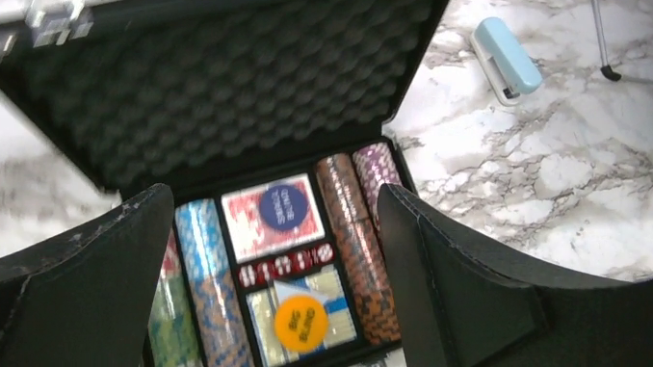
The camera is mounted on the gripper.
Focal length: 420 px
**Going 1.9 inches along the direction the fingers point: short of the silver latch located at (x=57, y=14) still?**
Yes

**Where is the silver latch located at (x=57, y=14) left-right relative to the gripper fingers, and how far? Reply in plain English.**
The lateral offset of the silver latch located at (x=57, y=14) from the gripper fingertips is 4.7 inches to the left.

